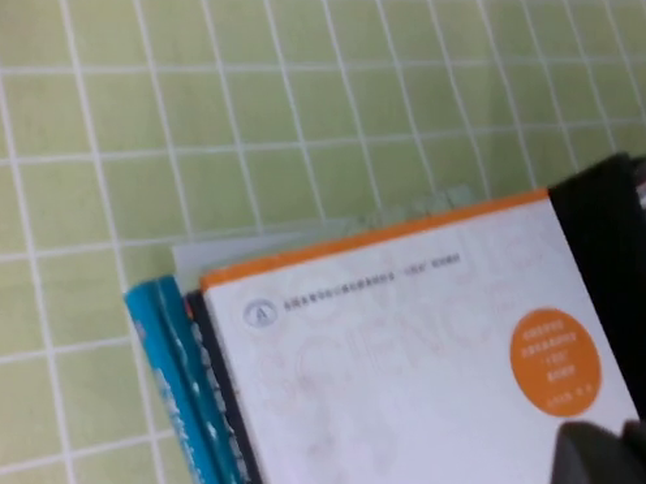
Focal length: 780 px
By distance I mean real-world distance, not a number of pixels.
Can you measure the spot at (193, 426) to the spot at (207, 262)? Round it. 4 inches
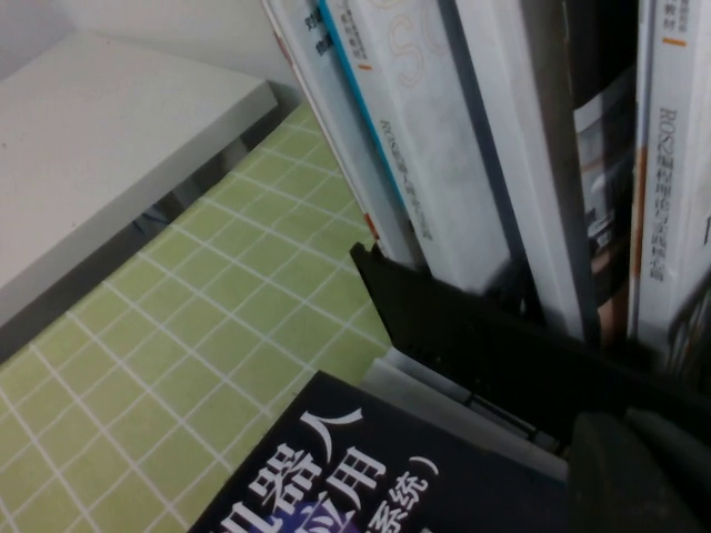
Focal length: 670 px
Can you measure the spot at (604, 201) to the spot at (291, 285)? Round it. 12 inches
